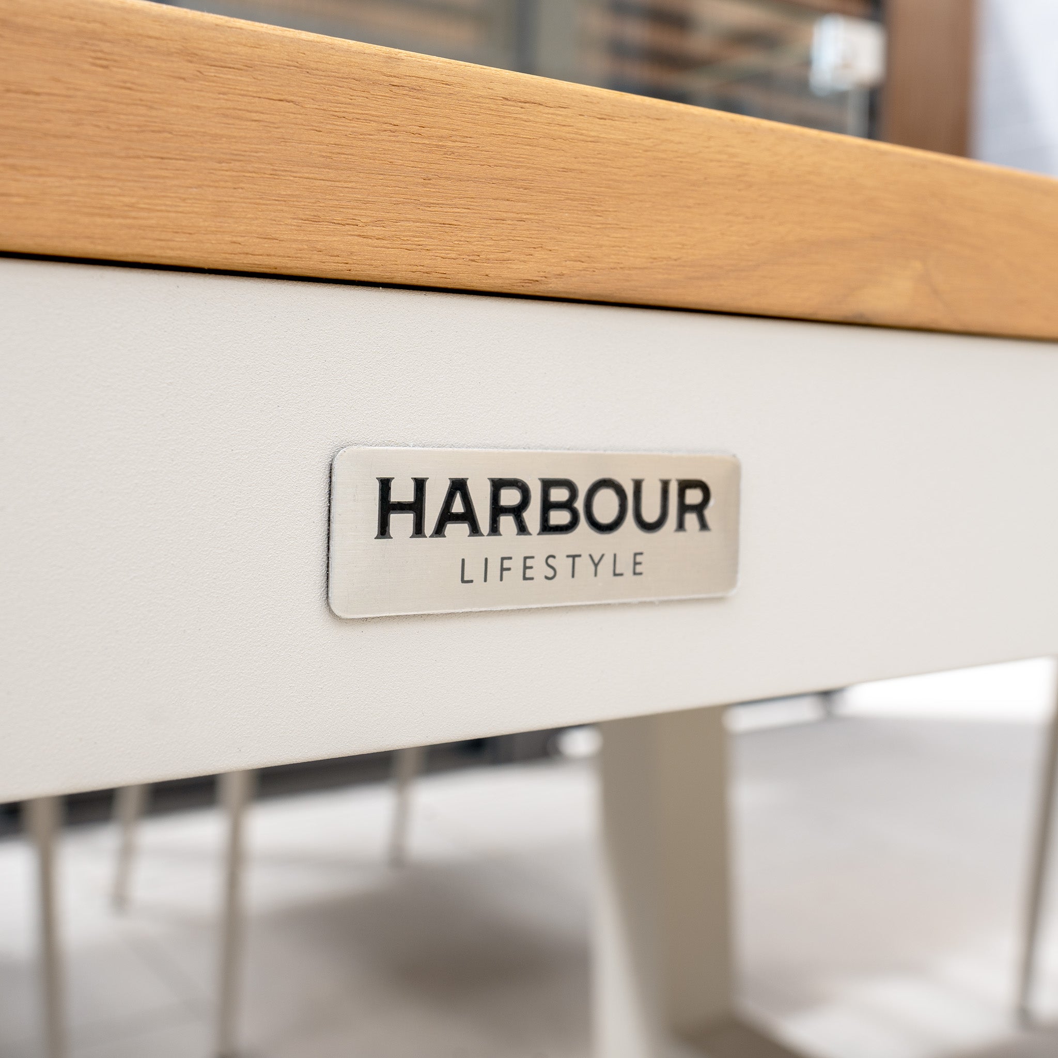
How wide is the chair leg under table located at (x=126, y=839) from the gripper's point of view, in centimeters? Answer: 2.0 centimeters.
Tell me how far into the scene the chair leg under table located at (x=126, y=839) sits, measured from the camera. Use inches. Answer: 80.4 inches.
